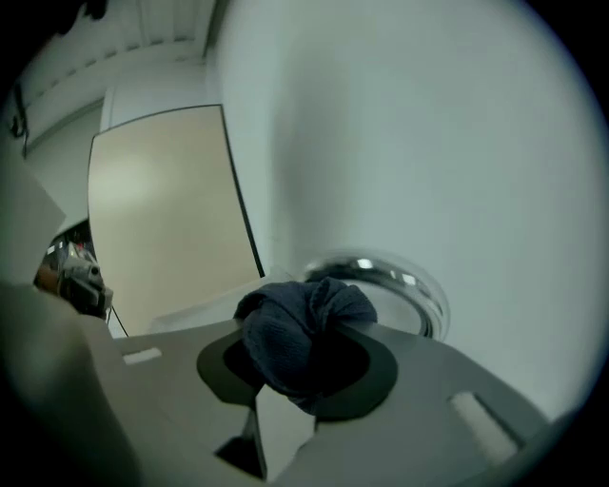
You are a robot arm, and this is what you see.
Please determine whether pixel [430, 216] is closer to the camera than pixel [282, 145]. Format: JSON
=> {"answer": true}
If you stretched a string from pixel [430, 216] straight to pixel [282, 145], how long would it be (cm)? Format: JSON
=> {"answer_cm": 32.7}
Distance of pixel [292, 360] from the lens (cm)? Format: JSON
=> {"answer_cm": 7.1}
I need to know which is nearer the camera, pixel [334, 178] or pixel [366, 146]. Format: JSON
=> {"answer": "pixel [366, 146]"}
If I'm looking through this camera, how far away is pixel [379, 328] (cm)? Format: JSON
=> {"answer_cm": 7.4}
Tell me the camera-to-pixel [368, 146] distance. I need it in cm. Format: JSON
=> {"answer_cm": 15.3}
